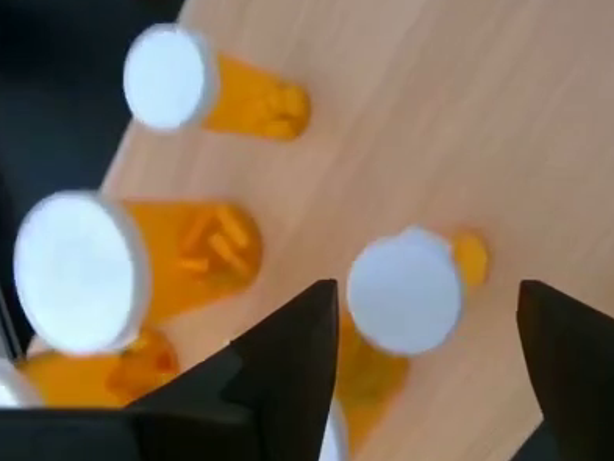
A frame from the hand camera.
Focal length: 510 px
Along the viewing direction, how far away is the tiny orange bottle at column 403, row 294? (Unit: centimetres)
About 10.6cm from the camera.
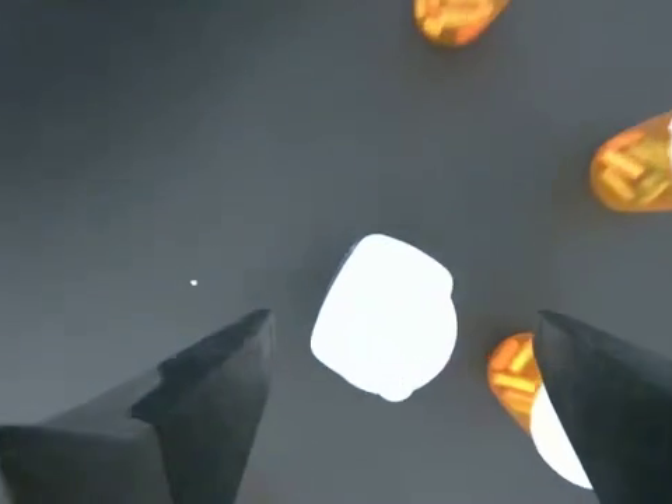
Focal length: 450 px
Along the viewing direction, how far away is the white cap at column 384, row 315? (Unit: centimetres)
About 12.0cm from the camera.
